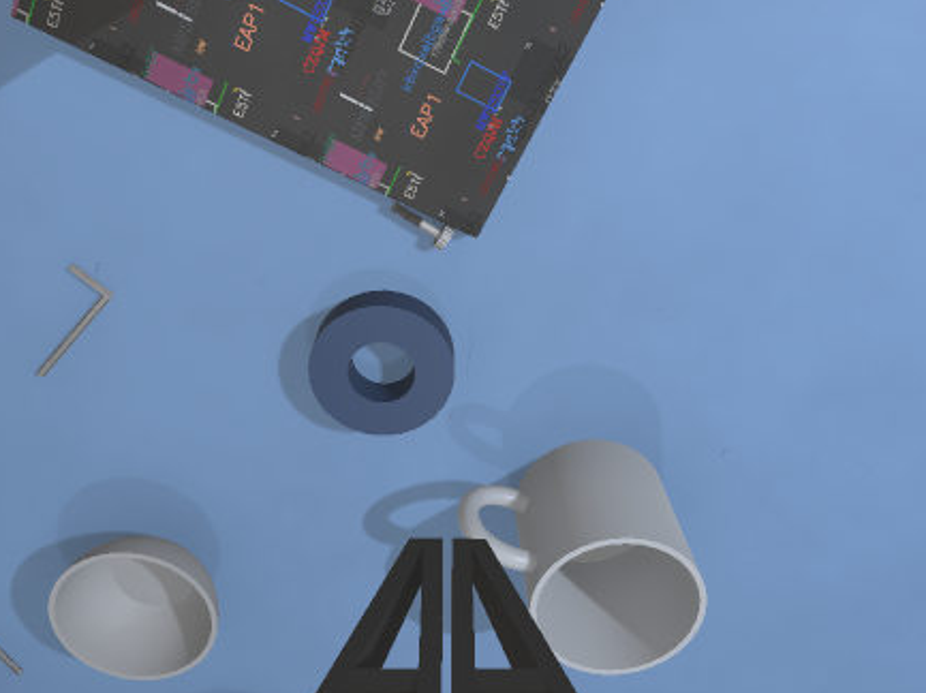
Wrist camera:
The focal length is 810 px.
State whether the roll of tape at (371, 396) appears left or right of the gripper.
left
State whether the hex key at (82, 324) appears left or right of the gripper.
left
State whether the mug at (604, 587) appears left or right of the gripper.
right
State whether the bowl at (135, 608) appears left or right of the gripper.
left
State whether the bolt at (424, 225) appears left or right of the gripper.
left
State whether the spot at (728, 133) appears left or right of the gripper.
right
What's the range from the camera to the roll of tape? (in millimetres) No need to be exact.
392
